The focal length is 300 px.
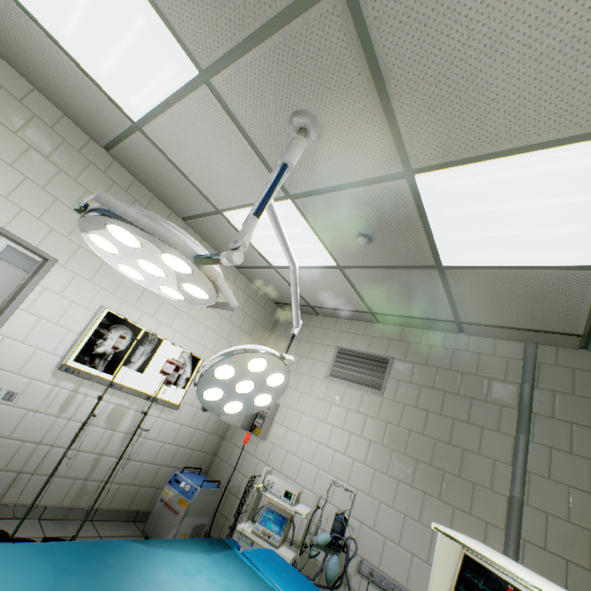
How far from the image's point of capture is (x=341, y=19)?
52.3 inches

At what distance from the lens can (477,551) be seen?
1314 millimetres

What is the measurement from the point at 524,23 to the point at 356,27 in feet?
2.15

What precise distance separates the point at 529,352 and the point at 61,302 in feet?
15.0

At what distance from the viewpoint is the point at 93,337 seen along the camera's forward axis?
2955 mm

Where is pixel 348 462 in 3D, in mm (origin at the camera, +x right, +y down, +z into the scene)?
(596, 1870, 3314)

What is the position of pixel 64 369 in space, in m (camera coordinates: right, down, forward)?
(-2.17, 0.70, 2.78)

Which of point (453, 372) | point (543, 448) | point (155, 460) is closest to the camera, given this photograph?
point (543, 448)

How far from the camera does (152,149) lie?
268 cm

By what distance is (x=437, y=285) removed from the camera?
2.78m

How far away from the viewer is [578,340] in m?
2.65

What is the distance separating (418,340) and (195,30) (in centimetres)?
352

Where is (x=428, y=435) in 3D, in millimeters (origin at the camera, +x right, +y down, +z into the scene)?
(1368, 1444, 3051)

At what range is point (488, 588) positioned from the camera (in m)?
1.32

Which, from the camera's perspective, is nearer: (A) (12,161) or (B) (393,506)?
(A) (12,161)

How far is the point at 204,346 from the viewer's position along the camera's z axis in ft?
13.3

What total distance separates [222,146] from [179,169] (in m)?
0.73

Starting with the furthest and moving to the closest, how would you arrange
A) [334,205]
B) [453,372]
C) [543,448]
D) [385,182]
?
[453,372] > [543,448] > [334,205] > [385,182]

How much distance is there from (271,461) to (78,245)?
332 centimetres

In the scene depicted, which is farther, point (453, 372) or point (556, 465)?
point (453, 372)

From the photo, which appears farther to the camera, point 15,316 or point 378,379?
point 378,379

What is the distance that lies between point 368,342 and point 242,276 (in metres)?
2.07

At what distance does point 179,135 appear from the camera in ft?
7.82
